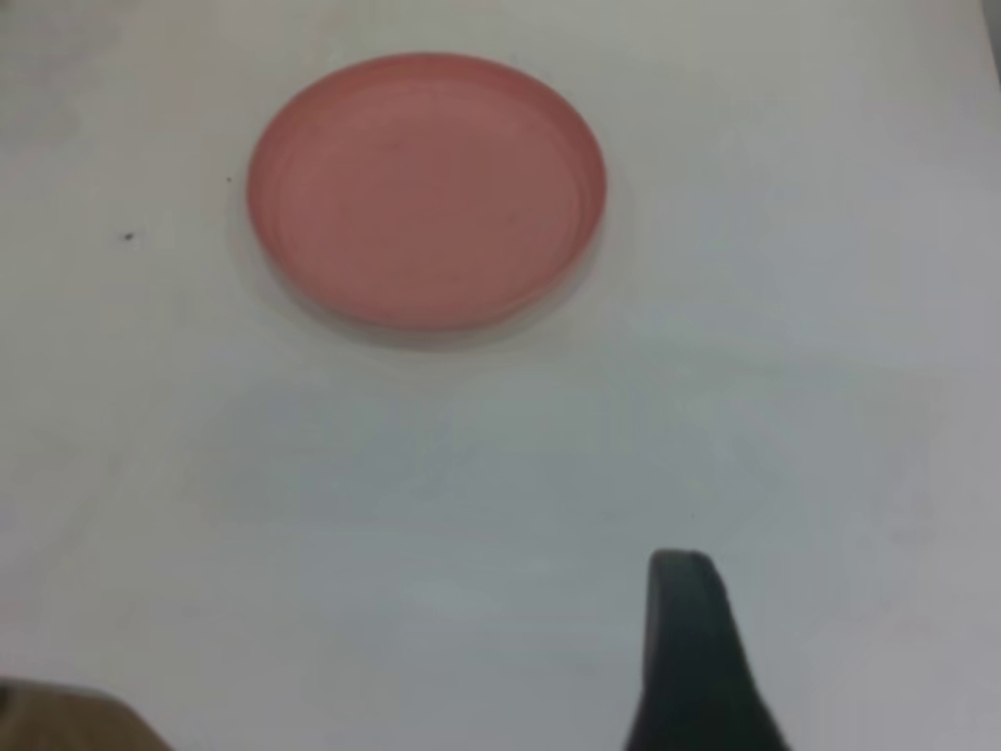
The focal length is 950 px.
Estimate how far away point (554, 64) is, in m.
0.64
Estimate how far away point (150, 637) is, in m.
0.43
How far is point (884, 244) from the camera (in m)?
0.56
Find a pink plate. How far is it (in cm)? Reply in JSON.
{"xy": [426, 188], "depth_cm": 56.2}
